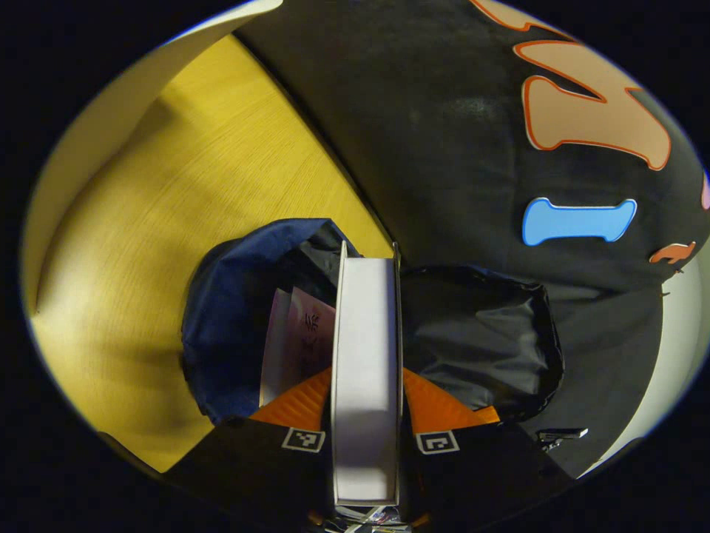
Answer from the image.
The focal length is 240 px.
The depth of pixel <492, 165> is 275 millimeters.
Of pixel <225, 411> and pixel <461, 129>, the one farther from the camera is pixel <461, 129>.
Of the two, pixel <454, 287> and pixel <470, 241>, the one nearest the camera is pixel <454, 287>.
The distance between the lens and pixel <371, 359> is 108 millimeters.
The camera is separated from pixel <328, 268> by 309 millimeters.
